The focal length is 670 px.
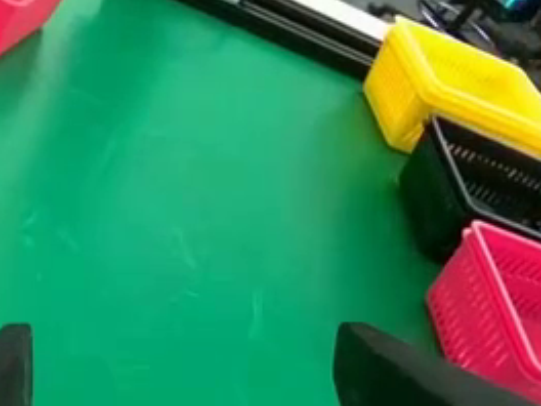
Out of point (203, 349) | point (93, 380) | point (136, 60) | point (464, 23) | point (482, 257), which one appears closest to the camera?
point (93, 380)

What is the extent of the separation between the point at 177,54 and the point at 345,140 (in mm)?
155

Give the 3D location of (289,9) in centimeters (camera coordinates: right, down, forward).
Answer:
(1.4, -18.6, 66.7)

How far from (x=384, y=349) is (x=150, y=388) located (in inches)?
8.82

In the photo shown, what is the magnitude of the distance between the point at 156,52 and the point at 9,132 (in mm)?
179

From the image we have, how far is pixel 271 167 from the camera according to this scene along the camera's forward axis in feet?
1.587

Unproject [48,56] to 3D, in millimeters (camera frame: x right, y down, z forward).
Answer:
(-150, -100, 433)

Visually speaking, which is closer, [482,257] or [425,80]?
[482,257]

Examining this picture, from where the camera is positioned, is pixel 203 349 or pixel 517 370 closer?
pixel 203 349

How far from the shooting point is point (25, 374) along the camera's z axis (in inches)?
3.49

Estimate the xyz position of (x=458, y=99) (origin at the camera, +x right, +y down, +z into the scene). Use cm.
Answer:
(14.0, -8.0, 56.6)

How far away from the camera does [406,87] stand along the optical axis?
0.584 m

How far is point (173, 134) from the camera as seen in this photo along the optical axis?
448 mm

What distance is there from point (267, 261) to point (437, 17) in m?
3.349

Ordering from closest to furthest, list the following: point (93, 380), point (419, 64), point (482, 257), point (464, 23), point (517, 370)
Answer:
point (93, 380) < point (517, 370) < point (482, 257) < point (419, 64) < point (464, 23)

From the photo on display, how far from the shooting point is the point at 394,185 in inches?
22.18

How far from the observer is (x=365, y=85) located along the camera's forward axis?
64.5 centimetres

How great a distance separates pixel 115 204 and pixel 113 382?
11.6cm

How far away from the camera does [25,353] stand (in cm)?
8.9

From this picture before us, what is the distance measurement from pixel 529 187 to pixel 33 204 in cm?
41.5

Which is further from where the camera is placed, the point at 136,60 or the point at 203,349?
the point at 136,60

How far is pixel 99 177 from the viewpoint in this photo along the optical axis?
0.378 m

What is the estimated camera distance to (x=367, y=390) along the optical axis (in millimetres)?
98
